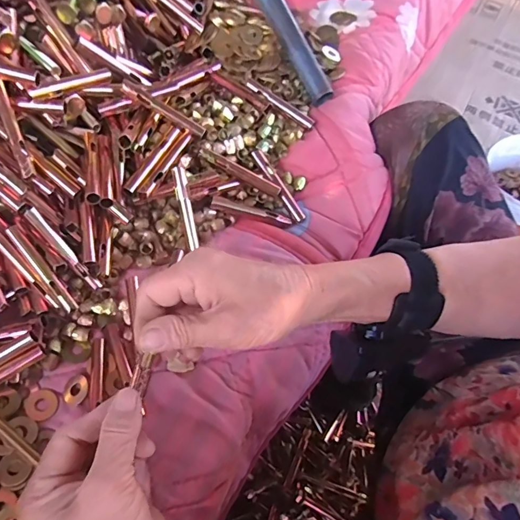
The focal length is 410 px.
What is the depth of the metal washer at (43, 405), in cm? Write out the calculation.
Opposite edges: (23, 405), (58, 405)
True size ≈ 2.8 cm
Size in pixels = 58 - 23 = 35 px
Distance from the camera = focal length · true size / size in pixels = 410 · 2.8 / 35 = 32.8 cm
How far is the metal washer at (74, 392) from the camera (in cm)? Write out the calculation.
Opposite edges: (84, 375), (68, 405)
True size ≈ 2.7 cm
Size in pixels = √((84 - 68)² + (405 - 375)²) = 34 px
Distance from the camera = focal length · true size / size in pixels = 410 · 2.7 / 34 = 32.6 cm
